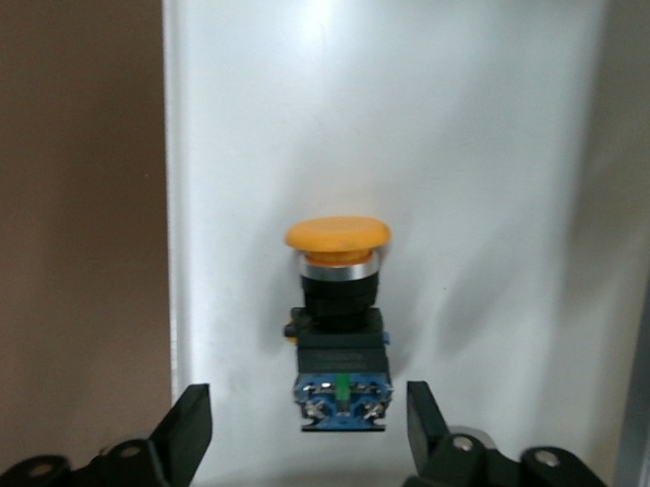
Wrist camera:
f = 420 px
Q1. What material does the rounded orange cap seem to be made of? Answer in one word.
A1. Plastic

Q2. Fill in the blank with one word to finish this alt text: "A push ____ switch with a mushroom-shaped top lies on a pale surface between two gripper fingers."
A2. Button

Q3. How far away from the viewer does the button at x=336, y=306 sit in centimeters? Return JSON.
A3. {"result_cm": 23.6}

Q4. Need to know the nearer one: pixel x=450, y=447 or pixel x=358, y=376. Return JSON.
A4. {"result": "pixel x=450, y=447"}

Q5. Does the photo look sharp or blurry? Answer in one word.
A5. Blurry

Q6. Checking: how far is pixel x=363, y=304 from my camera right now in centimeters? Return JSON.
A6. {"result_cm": 23.8}

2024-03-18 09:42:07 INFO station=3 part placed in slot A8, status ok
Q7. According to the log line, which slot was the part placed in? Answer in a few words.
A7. Slot A8

